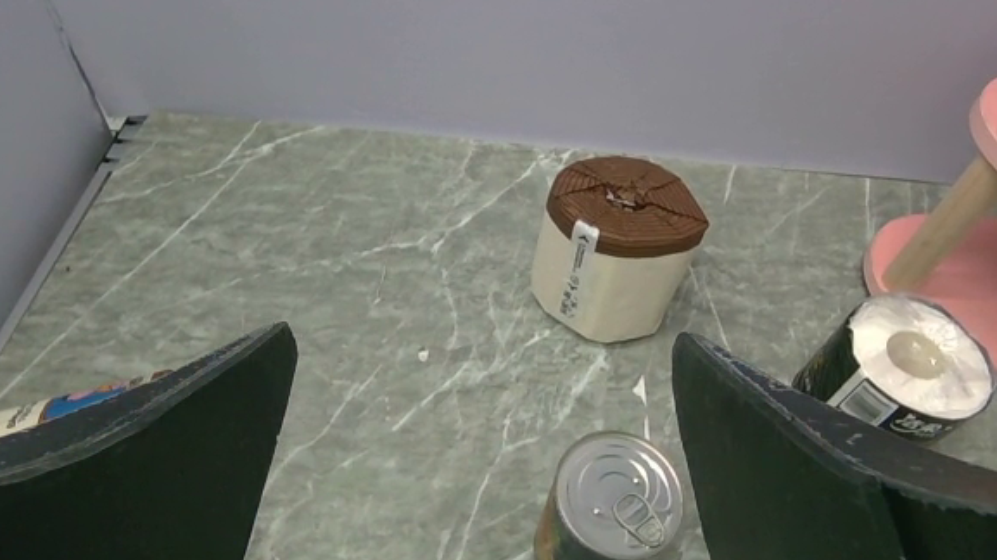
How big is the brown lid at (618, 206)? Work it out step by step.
Real size ≈ 11.9 cm
Endpoints: (546, 206), (698, 206)
Apparent size = 698 − 546 = 152 px
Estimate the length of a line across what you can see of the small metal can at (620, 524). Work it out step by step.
Real size ≈ 6.9 cm
Endpoints: (548, 500), (670, 542)
Apparent size = √((670 − 548)² + (542 − 500)²) = 129 px
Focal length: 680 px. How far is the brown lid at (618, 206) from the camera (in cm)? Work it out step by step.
Distance = focal length × real size ÷ apparent size = 680 × 11.9 ÷ 152 = 53.2 cm
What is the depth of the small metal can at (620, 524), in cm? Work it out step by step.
Distance = focal length × real size ÷ apparent size = 680 × 6.9 ÷ 129 = 36.4 cm
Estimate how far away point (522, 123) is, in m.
0.71
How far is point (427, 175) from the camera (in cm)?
68.1
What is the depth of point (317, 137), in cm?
70.3
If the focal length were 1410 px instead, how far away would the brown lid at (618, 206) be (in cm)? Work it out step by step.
Distance = focal length × real size ÷ apparent size = 1410 × 11.9 ÷ 152 = 110.4 cm
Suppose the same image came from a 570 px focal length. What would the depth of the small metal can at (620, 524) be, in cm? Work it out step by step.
Distance = focal length × real size ÷ apparent size = 570 × 6.9 ÷ 129 = 30.5 cm
